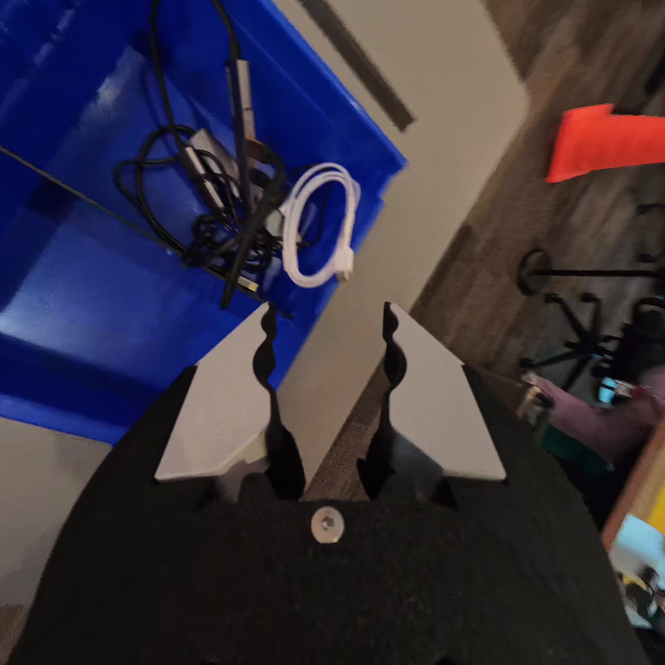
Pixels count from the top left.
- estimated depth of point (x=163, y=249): 23.9 cm
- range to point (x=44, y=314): 21.5 cm
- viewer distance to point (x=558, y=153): 131.5 cm
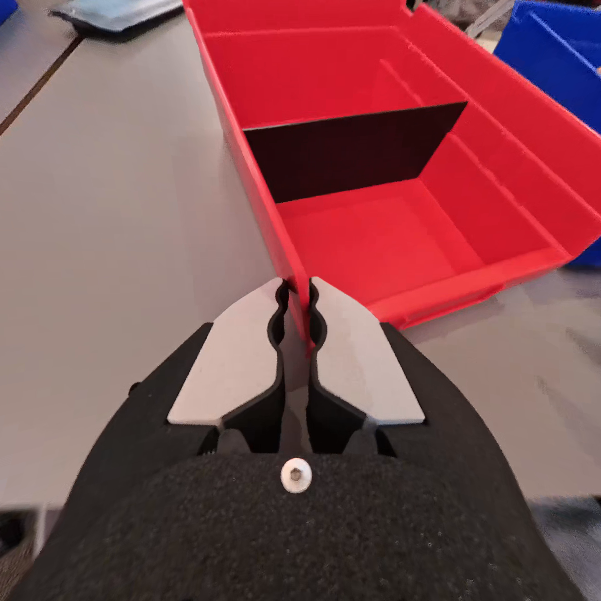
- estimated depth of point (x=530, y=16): 25.4 cm
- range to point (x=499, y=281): 16.0 cm
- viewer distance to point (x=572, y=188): 16.6 cm
